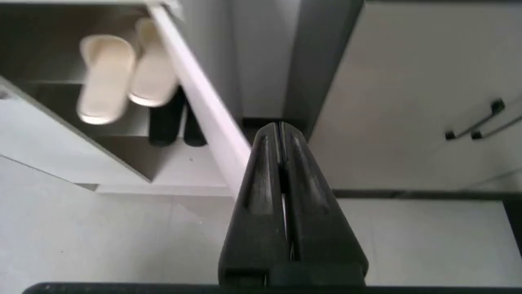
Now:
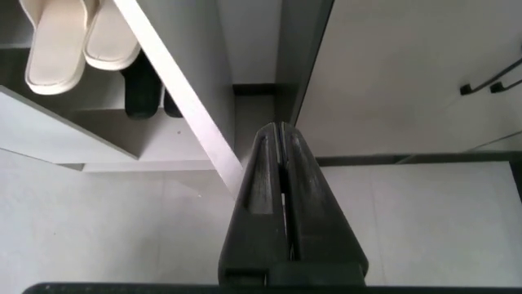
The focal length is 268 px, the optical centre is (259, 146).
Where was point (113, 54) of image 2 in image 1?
[152, 93]
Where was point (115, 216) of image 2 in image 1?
[122, 236]
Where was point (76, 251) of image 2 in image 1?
[81, 270]
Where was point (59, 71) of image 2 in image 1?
[106, 105]
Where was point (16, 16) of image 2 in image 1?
[73, 59]
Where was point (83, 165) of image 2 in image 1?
[97, 185]
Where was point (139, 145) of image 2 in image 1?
[153, 170]
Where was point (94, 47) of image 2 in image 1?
[137, 87]
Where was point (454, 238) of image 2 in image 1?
[453, 276]
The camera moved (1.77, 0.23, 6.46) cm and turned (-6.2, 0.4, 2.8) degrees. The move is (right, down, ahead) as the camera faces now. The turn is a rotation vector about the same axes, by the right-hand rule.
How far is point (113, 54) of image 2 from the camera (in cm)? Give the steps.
Match in image 1: (152, 93)
Lens distortion: small
Corrected for the turn = (152, 93) rotated by (6.2, -0.4, -2.8) degrees = (144, 67)
Shift in x = 144 - 113 = 31 px
Pixels from centre = 144 - 259 = -115 px
Depth = (focal length * move right - pixels from centre * move ahead) / shift = (268 * 1.77 - (-115) * 6.46) / 31 = (474.36 - (-742.9)) / 31 = 1217.26 / 31 = 39.3 cm
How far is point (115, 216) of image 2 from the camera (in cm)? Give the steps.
Match in image 1: (122, 236)
Lens distortion: small
Corrected for the turn = (122, 236) rotated by (6.2, -0.4, -2.8) degrees = (128, 211)
Shift in x = 128 - 115 = 13 px
Pixels from centre = 128 - 259 = -131 px
Depth = (focal length * move right - pixels from centre * move ahead) / shift = (268 * 1.77 - (-131) * 6.46) / 13 = (474.36 - (-846.26)) / 13 = 1320.62 / 13 = 101.6 cm
